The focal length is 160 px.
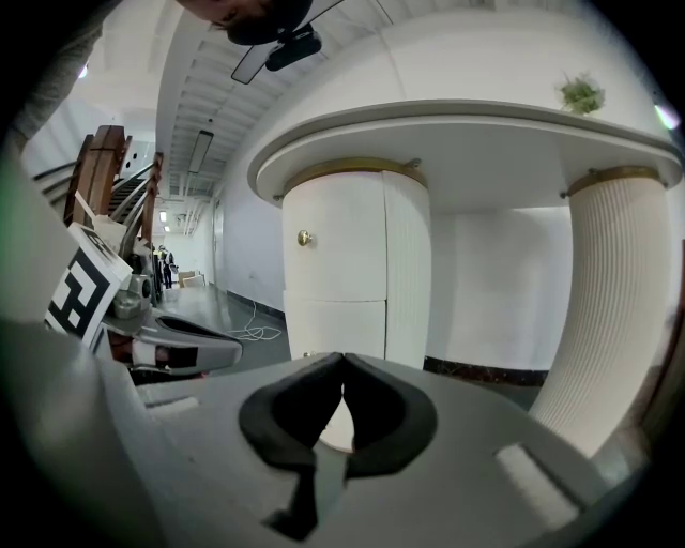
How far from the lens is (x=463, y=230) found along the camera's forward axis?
1.829 feet

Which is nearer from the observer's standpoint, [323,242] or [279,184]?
[323,242]

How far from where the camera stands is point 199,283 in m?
4.236

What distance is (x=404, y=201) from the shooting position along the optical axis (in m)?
0.269

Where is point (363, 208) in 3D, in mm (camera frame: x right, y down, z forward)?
(34, -111, 258)

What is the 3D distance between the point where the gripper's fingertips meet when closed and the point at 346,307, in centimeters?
17.2

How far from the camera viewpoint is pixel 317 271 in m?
0.286

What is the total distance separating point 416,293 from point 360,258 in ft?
0.461

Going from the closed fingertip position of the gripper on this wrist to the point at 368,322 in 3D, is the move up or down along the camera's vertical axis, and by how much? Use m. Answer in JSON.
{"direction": "down", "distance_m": 0.033}

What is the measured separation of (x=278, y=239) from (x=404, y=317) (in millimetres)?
1329

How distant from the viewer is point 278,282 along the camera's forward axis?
141.6cm

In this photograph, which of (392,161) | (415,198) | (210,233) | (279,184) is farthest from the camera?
(210,233)

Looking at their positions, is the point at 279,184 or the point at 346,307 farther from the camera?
the point at 279,184

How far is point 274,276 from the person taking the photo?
1454 mm

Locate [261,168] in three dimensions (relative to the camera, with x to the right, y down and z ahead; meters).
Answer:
(-0.162, -0.211, 0.267)

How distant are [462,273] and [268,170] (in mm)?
745

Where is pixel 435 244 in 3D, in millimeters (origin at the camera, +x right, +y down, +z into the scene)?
(398, -129, 638)

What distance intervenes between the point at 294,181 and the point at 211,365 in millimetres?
337

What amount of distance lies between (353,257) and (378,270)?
47 millimetres

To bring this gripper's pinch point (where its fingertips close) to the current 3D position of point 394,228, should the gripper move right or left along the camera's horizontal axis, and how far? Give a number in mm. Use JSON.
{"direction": "right", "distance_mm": 95}

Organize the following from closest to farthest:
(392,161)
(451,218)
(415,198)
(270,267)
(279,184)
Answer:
(392,161) < (415,198) < (279,184) < (451,218) < (270,267)

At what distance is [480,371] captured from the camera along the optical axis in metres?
0.540

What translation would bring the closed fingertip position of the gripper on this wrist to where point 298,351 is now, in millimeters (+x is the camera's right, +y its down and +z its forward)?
(-99, 129, 243)

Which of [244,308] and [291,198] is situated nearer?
[291,198]

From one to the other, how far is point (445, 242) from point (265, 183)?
680 millimetres

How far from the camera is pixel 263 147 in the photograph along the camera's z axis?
0.721 feet

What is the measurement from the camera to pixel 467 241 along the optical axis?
55.6cm
